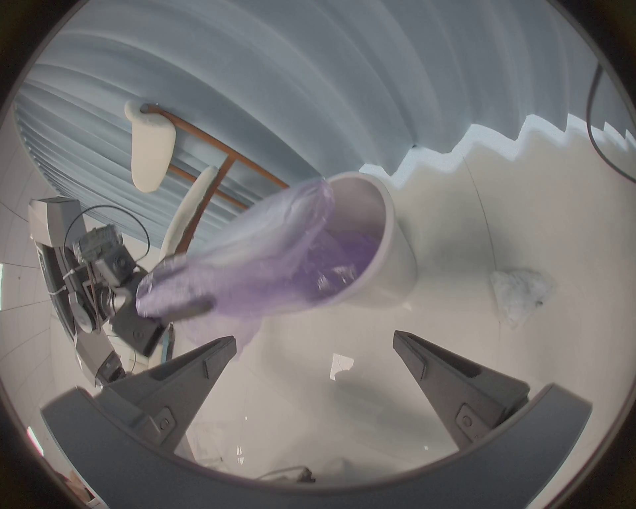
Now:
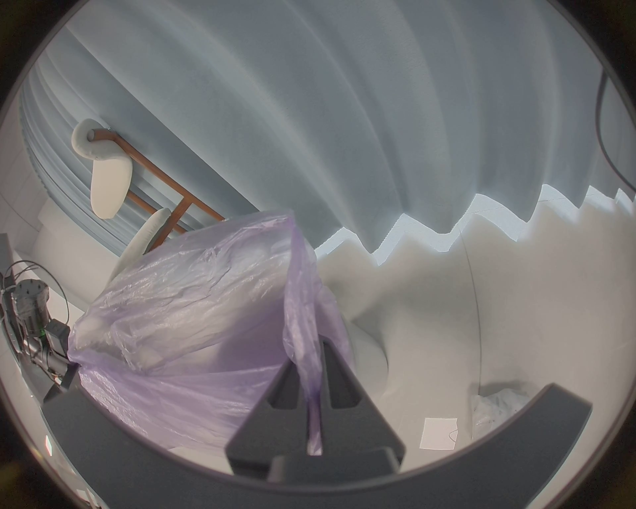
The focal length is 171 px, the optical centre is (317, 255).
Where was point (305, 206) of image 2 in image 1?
[333, 149]
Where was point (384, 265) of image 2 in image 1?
[403, 186]
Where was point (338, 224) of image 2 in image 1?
[361, 161]
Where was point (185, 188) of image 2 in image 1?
[230, 147]
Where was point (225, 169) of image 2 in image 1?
[268, 122]
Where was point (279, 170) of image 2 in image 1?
[310, 120]
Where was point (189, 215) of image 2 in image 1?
[229, 177]
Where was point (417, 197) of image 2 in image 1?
[422, 128]
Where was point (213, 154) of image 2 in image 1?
[258, 112]
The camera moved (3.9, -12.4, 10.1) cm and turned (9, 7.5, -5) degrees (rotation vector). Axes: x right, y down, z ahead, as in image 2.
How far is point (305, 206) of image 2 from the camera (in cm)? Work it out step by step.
Same point in image 1: (333, 149)
Lens distortion: too large to triangulate
Estimated depth ≈ 43.9 cm
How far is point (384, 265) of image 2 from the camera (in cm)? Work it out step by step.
Same point in image 1: (403, 186)
Lens distortion: too large to triangulate
Estimated depth ≈ 40.5 cm
